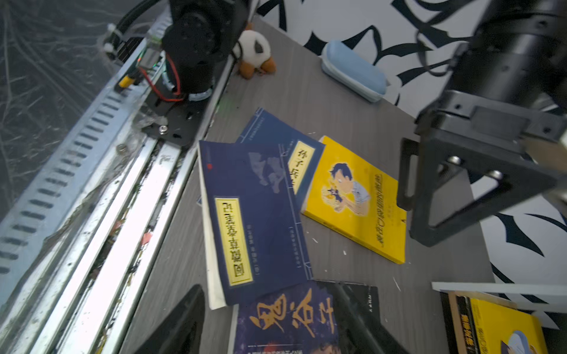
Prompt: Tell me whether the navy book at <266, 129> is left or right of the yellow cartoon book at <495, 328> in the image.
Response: Left.

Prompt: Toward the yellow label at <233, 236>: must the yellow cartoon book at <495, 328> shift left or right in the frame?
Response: Left.

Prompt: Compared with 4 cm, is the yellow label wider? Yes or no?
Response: No.

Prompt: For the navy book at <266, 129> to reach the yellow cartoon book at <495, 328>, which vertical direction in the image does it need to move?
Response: Down.

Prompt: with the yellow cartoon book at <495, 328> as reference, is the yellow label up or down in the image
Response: Up.

